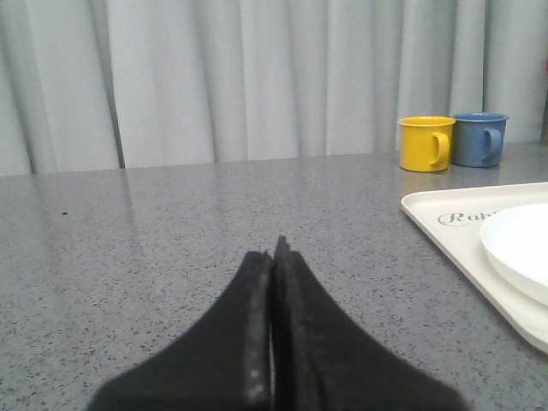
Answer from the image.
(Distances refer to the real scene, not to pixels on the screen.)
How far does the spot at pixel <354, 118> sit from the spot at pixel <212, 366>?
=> 67.0 cm
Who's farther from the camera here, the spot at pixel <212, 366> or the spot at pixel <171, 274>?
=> the spot at pixel <171, 274>
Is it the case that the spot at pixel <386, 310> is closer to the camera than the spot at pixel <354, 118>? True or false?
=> true
